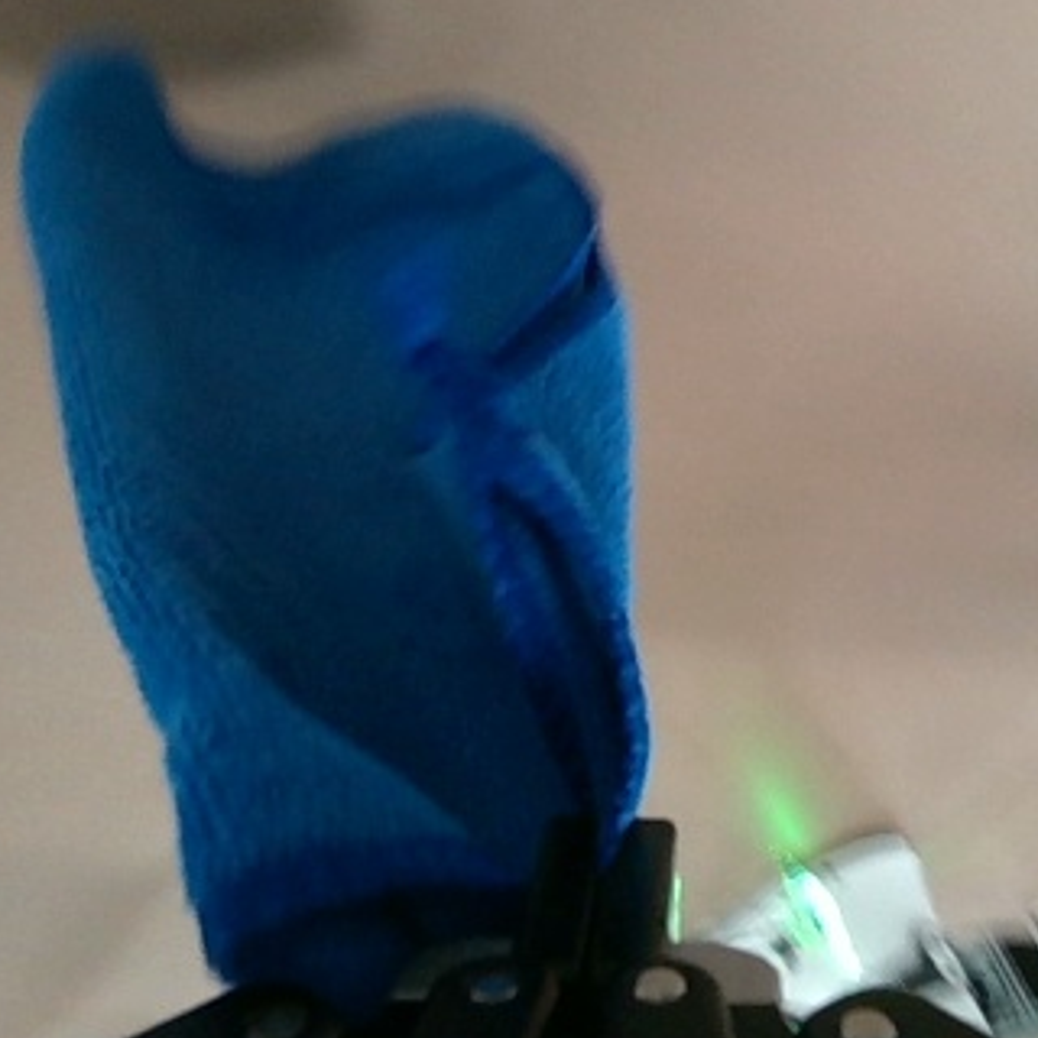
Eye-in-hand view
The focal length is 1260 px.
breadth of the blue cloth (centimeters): 8.0
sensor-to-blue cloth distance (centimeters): 20.4
